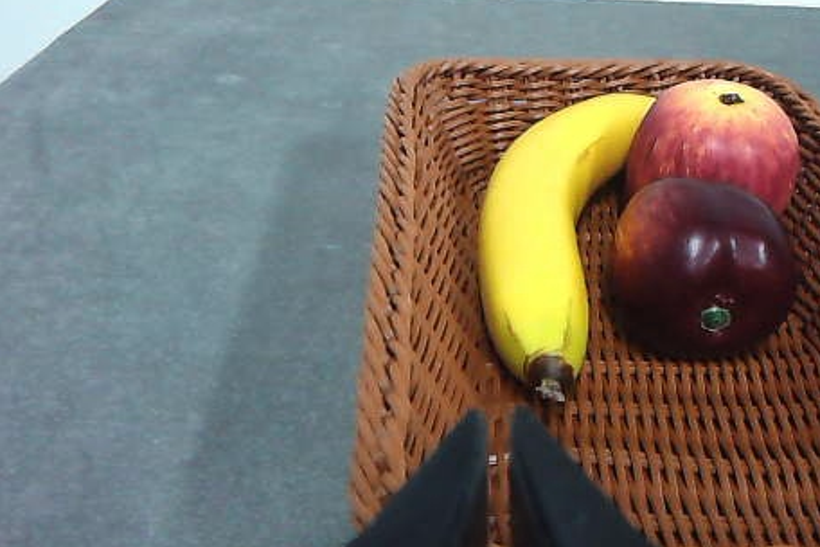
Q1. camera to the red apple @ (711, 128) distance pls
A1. 320 millimeters

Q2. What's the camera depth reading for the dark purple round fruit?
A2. 270 millimeters

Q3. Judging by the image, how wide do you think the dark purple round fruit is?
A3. 61 millimeters

